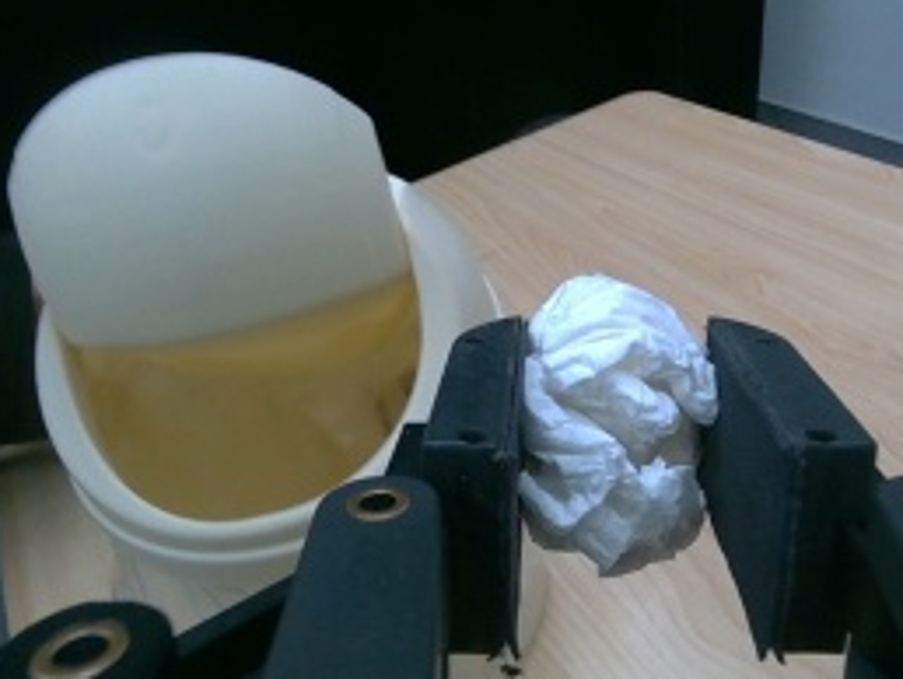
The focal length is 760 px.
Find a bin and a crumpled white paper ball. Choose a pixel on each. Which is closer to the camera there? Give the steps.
Bin: at (222, 453), depth ≈ 27.0 cm
Crumpled white paper ball: at (607, 418), depth ≈ 9.2 cm
Compare the depths: 9.2 < 27.0
Answer: crumpled white paper ball
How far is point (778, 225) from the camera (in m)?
0.51
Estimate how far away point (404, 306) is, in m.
0.22
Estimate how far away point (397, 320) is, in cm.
23.4
